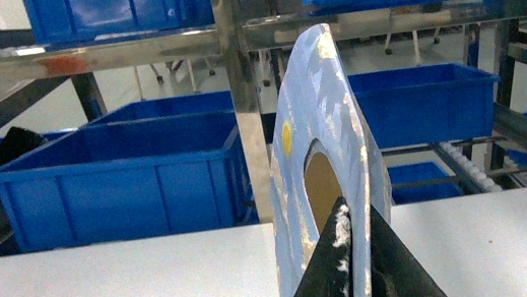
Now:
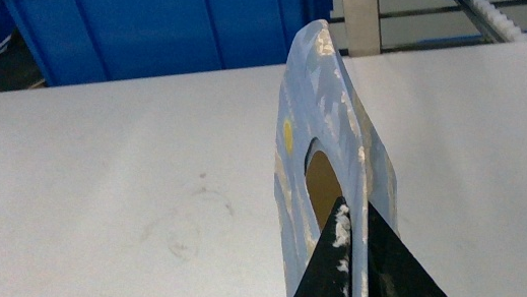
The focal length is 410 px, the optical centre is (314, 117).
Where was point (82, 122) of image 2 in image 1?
[60, 282]
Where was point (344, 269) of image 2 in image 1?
on the gripper
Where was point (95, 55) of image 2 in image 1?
[67, 222]
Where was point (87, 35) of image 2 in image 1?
[62, 207]
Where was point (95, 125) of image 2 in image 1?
[72, 284]
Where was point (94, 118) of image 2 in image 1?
[70, 278]
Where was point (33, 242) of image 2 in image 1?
out of view
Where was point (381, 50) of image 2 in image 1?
hidden
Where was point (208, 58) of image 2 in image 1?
[158, 221]
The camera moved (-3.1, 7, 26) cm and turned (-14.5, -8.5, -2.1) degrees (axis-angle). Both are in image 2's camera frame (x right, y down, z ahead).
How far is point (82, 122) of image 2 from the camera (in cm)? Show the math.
Same point in image 1: (60, 282)
Lens distortion: small
Without the rotation = (60, 282) rotated by (14.5, 8.5, 2.1) degrees = (146, 156)
Disparity in x = 146 - 82 = 64 px
Pixels from centre = 146 - 314 = -168 px
Depth = (focal length * move right - pixels from centre * move ahead) / disparity = (410 * (-3.1) - (-168) * 26) / 64 = (-1271 - (-4368)) / 64 = 3097 / 64 = 48.4 cm
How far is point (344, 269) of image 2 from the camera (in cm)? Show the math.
Same point in image 1: it moves with the camera, so can't triangulate
Depth by eye: about 7.3 cm
